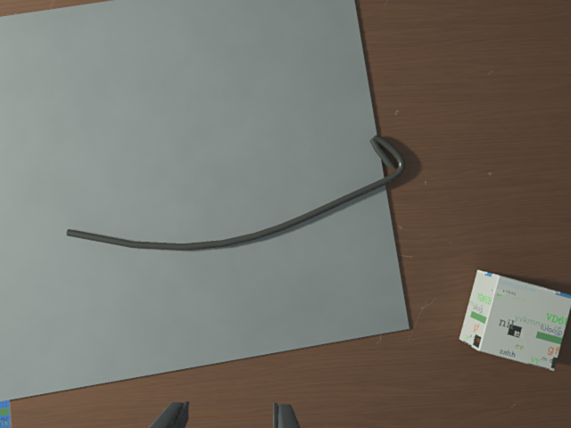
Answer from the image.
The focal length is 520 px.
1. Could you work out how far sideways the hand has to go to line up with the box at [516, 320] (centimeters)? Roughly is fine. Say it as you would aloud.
Right by twenty-one centimetres.
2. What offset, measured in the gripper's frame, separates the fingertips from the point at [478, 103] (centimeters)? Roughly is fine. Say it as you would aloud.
Right by nineteen centimetres, up by fifteen centimetres, forward by twenty-nine centimetres.
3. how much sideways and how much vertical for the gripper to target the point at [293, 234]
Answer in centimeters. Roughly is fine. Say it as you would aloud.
Right by three centimetres, up by four centimetres.
